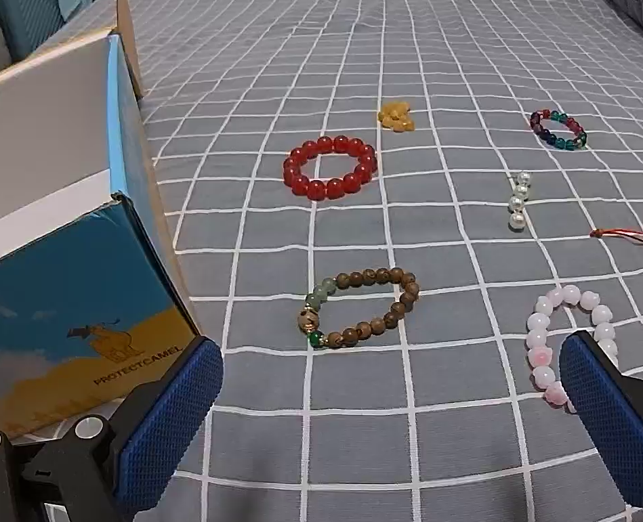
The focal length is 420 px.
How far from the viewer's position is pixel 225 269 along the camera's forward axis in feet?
0.86

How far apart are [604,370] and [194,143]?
1.205ft

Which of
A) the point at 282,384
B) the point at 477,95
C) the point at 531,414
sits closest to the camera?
the point at 531,414

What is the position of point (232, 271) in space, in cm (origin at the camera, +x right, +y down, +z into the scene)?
(-5.6, 0.7, 26.1)

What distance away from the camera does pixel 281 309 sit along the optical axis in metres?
0.24

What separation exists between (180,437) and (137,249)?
0.274 feet

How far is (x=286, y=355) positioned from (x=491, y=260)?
5.33 inches

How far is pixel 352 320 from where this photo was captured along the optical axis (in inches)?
8.97

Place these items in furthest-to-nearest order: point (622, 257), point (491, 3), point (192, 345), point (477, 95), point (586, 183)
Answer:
1. point (491, 3)
2. point (477, 95)
3. point (586, 183)
4. point (622, 257)
5. point (192, 345)

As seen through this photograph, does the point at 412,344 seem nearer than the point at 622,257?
Yes

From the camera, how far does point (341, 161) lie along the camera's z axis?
0.33 metres

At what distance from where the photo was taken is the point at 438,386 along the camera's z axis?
19.0 centimetres

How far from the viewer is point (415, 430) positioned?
176 millimetres

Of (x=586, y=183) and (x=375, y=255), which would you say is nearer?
(x=375, y=255)

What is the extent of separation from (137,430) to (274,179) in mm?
261

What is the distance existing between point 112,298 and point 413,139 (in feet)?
0.90

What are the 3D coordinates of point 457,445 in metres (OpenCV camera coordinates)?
(0.058, 0.085, 0.168)

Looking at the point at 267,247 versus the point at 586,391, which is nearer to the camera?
the point at 586,391

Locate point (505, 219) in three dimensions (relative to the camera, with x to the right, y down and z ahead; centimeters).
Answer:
(12.6, -2.8, 26.6)

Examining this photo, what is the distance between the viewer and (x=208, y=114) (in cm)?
40.6

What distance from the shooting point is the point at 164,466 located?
0.08 meters

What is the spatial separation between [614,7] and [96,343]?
3.907ft

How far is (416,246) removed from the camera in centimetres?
25.7
